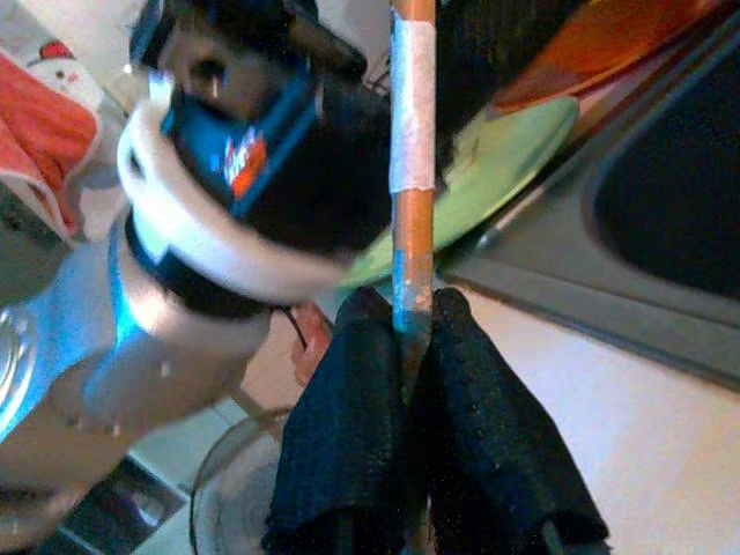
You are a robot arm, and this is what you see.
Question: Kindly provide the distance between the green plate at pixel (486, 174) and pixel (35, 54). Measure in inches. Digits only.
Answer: 25.5

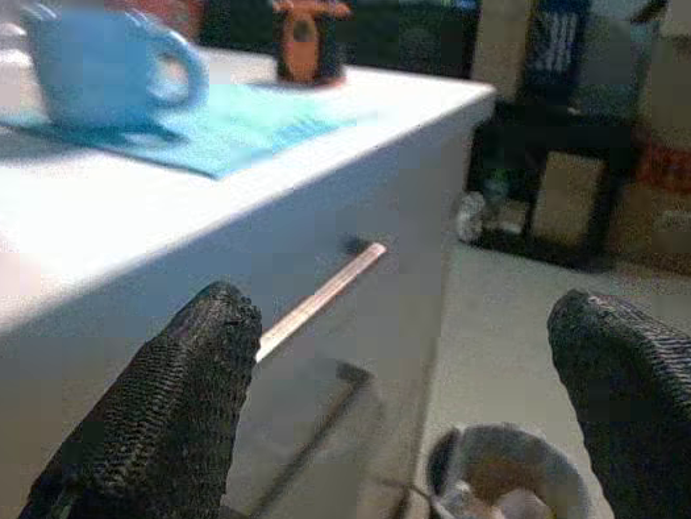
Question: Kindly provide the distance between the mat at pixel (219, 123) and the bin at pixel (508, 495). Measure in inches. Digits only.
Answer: 28.9

